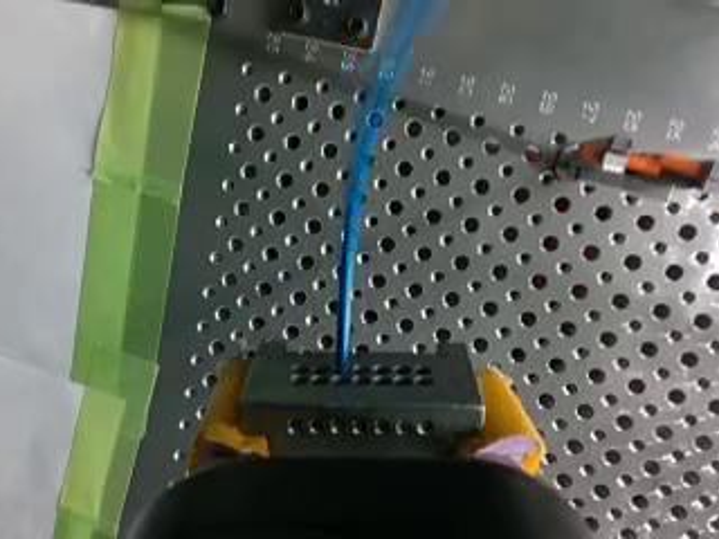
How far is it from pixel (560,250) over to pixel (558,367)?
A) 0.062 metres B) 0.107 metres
A) 0.062 metres
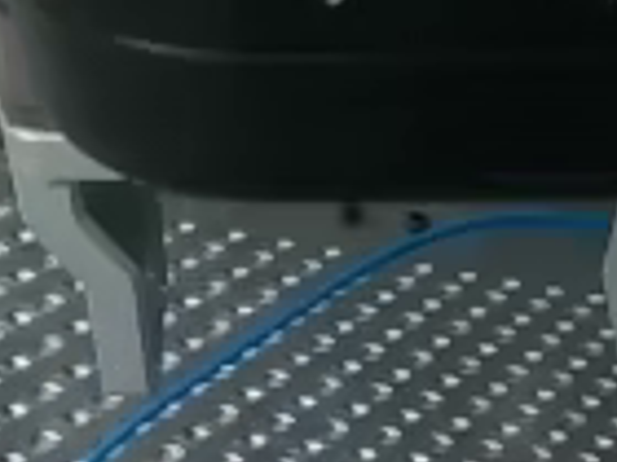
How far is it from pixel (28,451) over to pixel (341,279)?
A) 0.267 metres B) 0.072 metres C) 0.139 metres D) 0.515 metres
C) 0.139 metres
